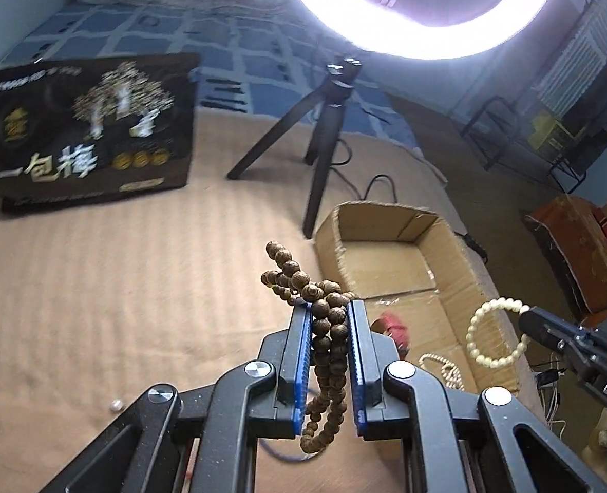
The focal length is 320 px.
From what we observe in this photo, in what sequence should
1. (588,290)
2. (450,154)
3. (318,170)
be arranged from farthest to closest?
(450,154)
(588,290)
(318,170)

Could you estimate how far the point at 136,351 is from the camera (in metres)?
0.229

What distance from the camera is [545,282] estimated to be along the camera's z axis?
1.187 metres

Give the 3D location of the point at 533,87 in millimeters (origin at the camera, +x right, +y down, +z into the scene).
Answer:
(1305, -896, 1278)

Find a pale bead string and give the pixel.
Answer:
(444, 366)

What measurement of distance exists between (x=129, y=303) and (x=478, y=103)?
2.368 m

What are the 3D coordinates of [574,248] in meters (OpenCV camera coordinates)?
(1.354, 0.034, 1.155)

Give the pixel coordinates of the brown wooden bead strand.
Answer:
(326, 341)

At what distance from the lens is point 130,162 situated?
27.2 cm

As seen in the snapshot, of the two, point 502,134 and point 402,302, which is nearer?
point 402,302

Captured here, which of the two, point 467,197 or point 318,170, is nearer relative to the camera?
point 318,170

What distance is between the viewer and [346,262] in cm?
36.0

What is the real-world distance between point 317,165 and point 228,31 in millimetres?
643

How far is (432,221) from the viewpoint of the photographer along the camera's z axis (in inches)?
15.53

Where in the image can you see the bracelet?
(498, 330)

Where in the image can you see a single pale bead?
[116,406]

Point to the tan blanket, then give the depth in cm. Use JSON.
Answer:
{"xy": [70, 289], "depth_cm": 23.0}

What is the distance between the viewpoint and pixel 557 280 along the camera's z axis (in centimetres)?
125.5

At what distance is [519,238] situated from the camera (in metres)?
1.311

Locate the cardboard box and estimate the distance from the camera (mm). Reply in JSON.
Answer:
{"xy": [378, 223], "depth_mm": 374}

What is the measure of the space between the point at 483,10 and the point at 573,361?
0.297 meters

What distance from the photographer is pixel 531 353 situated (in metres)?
0.876

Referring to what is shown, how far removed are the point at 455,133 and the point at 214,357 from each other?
2.010 meters
